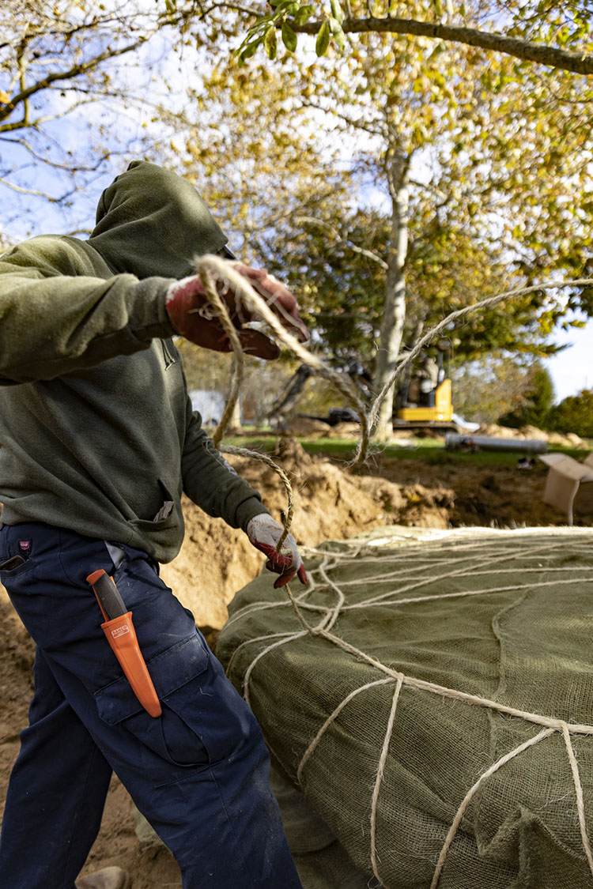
Quick question, how long is the orange knife sheath at pixel 127,651? Tell me briefly.
Answer:
9.7 in end to end.
For a two-finger grasp, how wide is the red work glove at pixel 209,325? Tell me briefly.
Answer:
Probably around 4.8 in.
Does a 3.9 in opening suffice to grasp the cargo pocket on pants at pixel 184,708 across its width? (Y/N)
Answer:
N.
What does the hood over head at pixel 154,223 measure across? Tell me briefly.
Answer:
Roughly 9.1 in.
